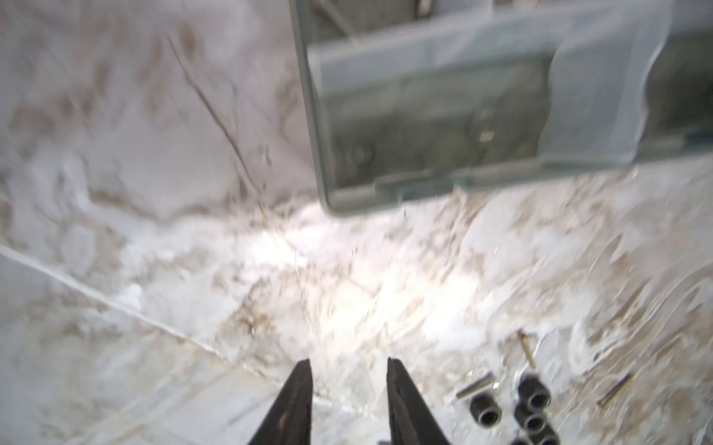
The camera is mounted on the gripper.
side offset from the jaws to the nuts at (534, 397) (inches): right 6
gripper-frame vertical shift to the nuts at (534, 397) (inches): down 5
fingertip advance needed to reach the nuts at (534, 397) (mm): 69
